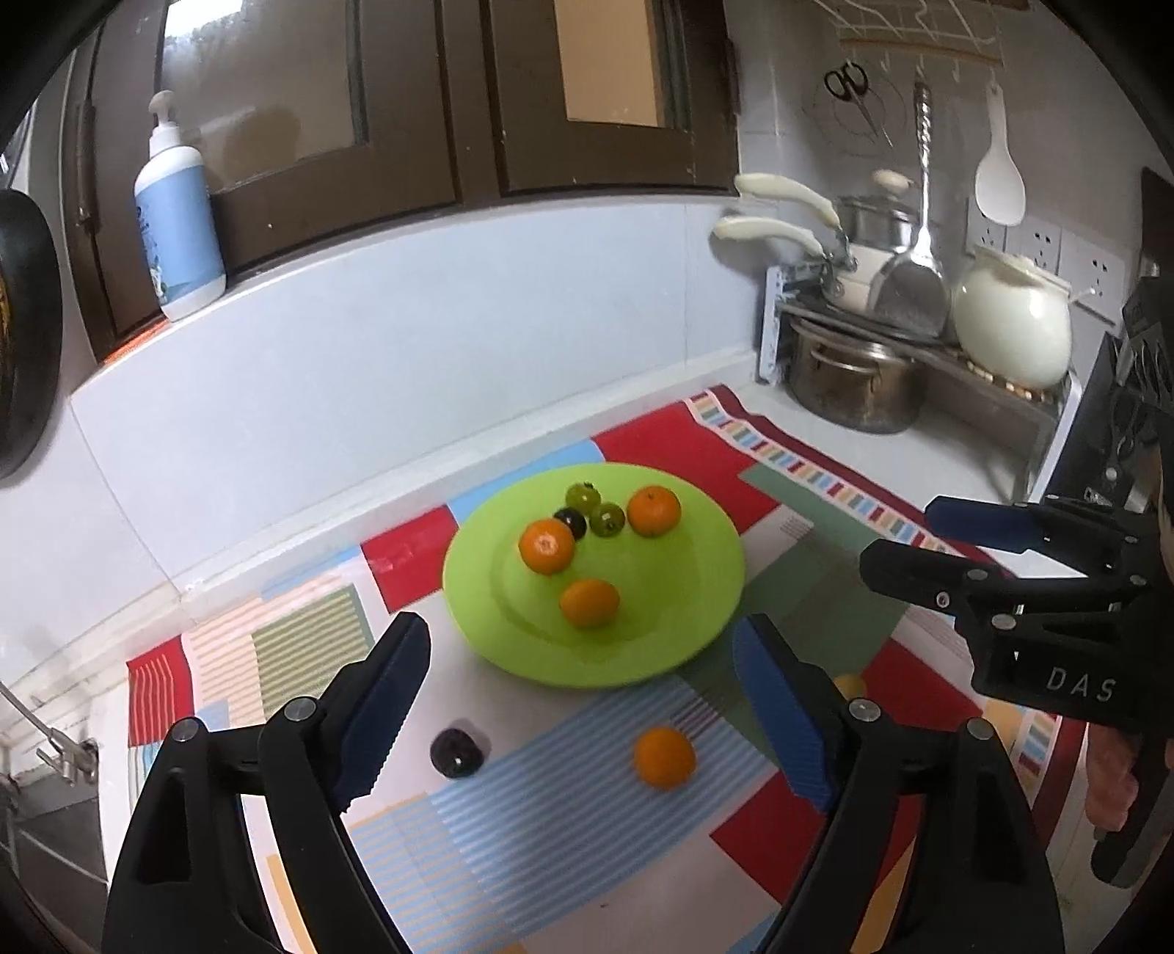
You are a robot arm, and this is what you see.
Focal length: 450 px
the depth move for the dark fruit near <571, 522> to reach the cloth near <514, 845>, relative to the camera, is closer
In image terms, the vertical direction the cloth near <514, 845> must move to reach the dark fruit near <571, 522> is up.
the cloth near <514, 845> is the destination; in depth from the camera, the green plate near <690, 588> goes closer
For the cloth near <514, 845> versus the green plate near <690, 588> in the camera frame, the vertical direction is down.
